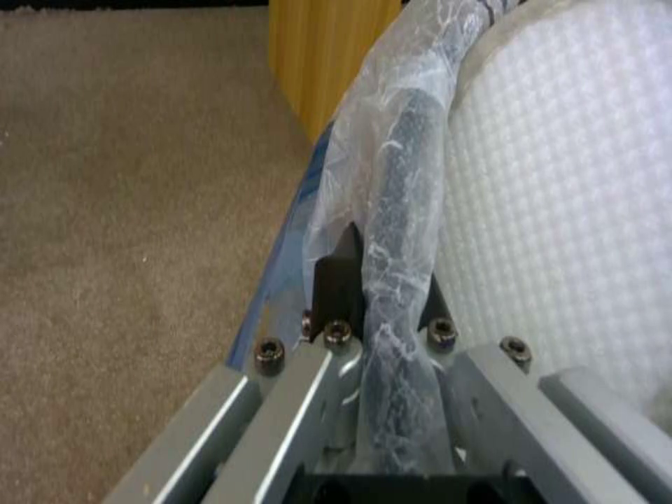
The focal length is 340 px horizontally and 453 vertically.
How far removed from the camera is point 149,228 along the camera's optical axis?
1.589 feet

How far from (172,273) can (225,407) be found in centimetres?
42.4

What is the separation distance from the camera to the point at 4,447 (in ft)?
1.051

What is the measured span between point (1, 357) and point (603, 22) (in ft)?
1.795

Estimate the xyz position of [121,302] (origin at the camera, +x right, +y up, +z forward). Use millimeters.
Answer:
(-267, -47, 419)

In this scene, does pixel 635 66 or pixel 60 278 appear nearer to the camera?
pixel 635 66

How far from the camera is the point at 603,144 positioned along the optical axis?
6.09 inches

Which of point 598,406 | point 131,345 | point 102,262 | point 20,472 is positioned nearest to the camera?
point 598,406

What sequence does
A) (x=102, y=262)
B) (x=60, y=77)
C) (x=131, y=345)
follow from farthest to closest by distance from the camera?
(x=60, y=77) → (x=102, y=262) → (x=131, y=345)

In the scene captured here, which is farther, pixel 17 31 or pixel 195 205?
pixel 17 31

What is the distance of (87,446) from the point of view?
0.333m

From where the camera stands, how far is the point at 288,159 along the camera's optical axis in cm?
62.0

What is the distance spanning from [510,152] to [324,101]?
1.467 ft

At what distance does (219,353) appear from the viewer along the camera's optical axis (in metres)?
0.408

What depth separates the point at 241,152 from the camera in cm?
60.5

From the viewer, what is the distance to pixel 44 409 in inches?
13.48

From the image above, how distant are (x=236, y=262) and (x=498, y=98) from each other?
38.5cm

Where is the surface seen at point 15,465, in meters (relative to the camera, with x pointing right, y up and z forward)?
(-0.301, -0.151, 0.315)

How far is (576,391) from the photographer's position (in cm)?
7.5

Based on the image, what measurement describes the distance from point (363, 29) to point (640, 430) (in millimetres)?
463

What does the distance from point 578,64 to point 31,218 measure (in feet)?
1.991

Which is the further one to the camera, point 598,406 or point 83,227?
point 83,227

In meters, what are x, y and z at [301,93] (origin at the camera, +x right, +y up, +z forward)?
(-0.068, 0.228, 0.656)
